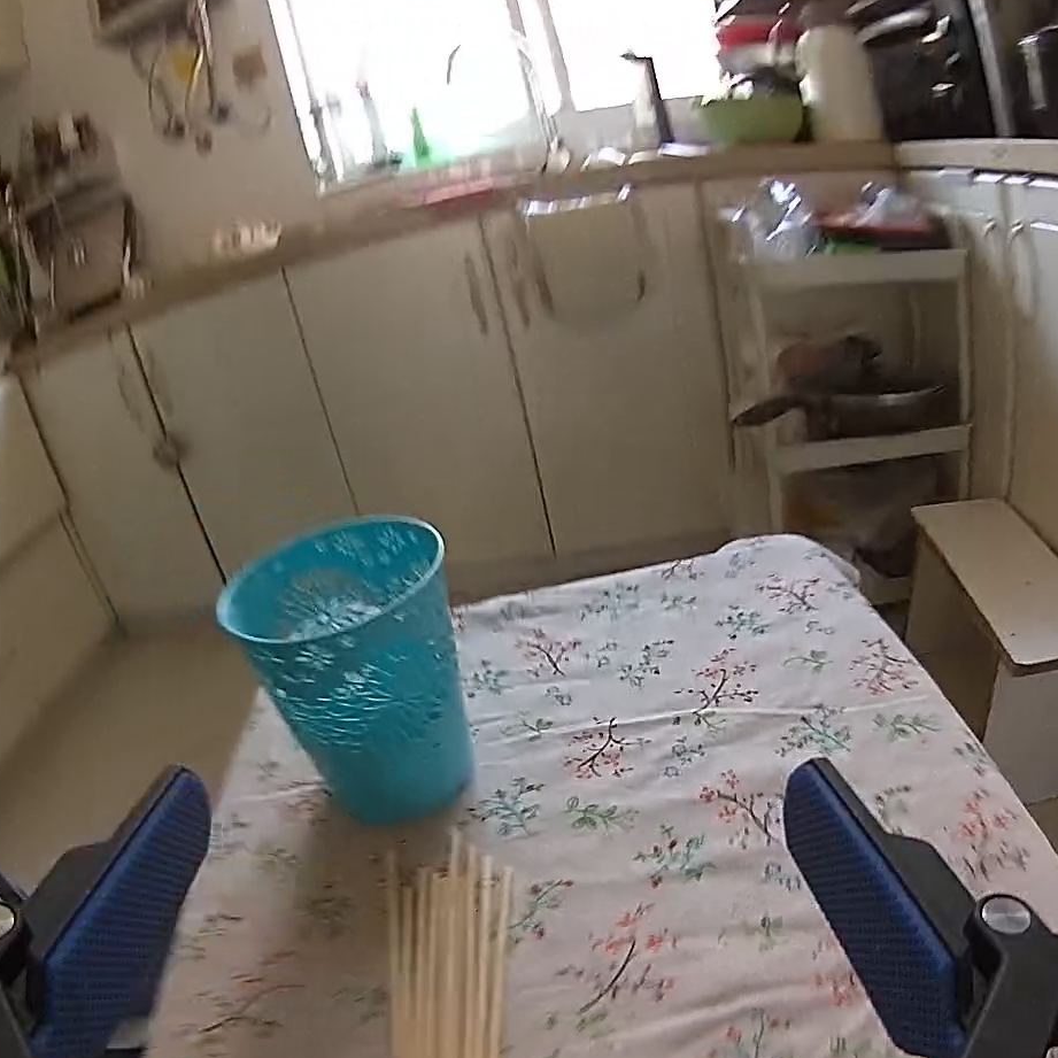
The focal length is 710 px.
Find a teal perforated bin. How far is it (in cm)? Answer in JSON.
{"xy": [347, 679], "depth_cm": 35.9}
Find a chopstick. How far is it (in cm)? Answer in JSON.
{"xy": [449, 918], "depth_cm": 35.3}
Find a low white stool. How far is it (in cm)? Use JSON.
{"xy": [1004, 627], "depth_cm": 65.0}
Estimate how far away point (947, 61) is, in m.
0.805
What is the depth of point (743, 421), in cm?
90.8
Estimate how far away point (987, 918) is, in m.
0.062
